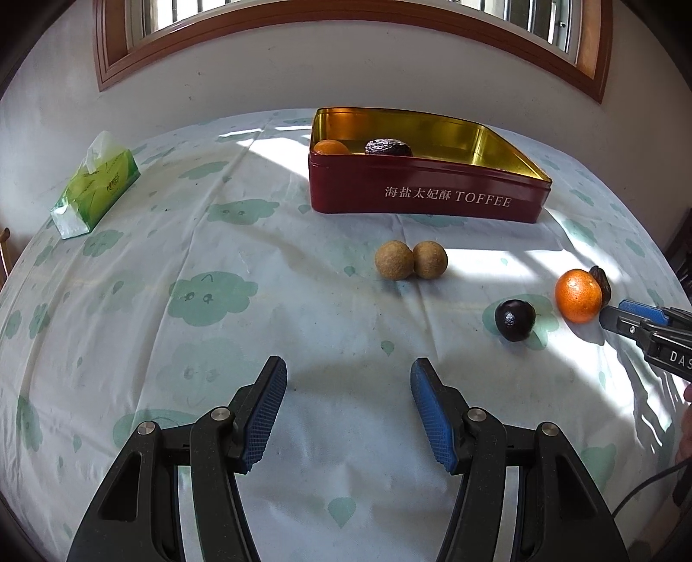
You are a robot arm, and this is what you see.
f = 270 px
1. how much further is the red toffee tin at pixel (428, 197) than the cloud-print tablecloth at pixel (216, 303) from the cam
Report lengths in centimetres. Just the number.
4.8
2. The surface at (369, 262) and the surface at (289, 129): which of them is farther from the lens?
surface at (289, 129)
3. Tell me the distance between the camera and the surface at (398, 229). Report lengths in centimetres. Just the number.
19.9
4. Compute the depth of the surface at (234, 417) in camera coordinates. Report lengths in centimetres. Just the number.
7.3
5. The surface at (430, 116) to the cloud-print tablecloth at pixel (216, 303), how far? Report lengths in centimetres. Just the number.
34.3
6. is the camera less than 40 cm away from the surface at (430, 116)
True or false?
True
